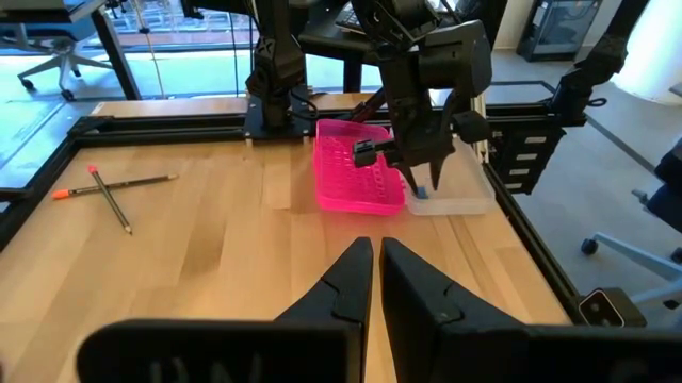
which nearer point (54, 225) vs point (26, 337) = point (26, 337)
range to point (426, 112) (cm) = 43.6
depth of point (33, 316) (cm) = 39.0
